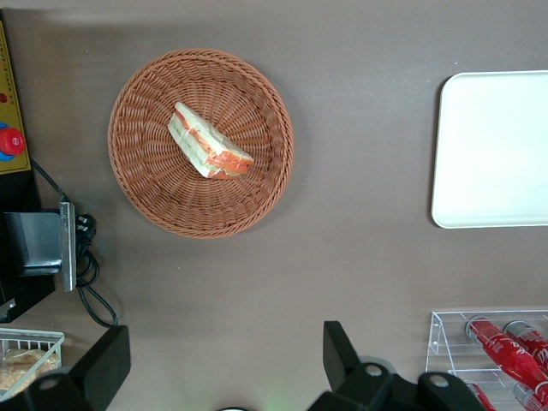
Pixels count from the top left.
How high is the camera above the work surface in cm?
59 centimetres.

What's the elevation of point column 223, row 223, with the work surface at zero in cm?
4 centimetres.

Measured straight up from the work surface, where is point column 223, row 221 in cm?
3 centimetres.

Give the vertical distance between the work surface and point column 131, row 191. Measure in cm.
5 centimetres.

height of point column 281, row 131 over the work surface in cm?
5 centimetres.

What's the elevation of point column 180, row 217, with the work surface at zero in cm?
3 centimetres.

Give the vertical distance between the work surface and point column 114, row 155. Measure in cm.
5 centimetres.

